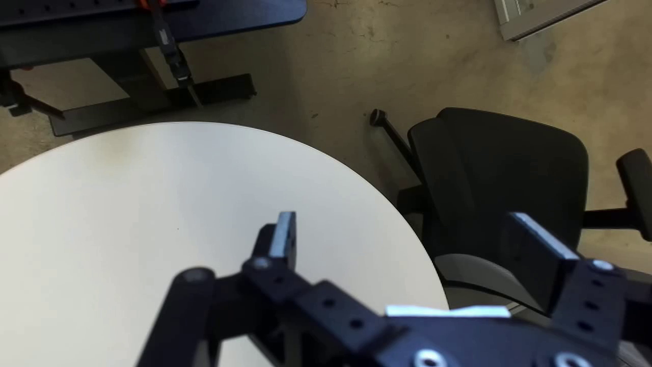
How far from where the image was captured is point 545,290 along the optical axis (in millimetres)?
130

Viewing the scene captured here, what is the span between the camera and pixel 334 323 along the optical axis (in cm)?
8.6

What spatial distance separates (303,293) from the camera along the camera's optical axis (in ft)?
0.320

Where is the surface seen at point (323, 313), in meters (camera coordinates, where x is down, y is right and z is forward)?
(0.031, -0.001, 0.089)

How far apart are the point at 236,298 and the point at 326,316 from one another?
3.5 centimetres

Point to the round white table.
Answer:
[204,204]

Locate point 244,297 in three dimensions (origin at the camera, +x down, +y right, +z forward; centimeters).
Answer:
(3.4, -2.5, 11.2)

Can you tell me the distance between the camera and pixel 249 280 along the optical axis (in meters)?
0.111

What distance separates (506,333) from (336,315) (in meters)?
0.042

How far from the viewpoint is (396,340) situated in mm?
78

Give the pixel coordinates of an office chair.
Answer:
(504,168)

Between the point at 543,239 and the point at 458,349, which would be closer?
the point at 458,349

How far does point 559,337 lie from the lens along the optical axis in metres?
0.079

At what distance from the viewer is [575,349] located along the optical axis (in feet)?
0.246

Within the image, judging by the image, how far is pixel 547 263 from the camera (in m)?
0.129

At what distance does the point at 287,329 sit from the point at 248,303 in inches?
0.77

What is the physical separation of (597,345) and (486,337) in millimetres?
22
